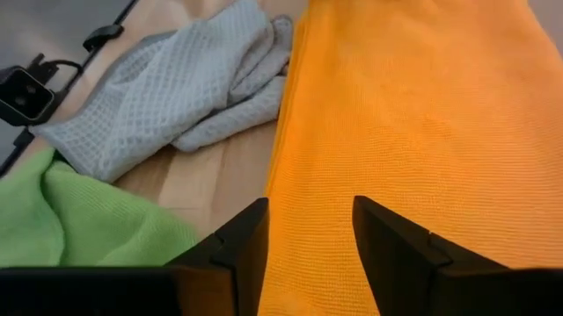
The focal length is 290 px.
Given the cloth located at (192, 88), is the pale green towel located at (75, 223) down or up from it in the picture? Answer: down
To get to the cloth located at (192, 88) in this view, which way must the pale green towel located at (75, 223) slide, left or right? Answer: right
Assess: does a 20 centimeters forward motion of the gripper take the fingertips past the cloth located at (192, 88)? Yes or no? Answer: yes
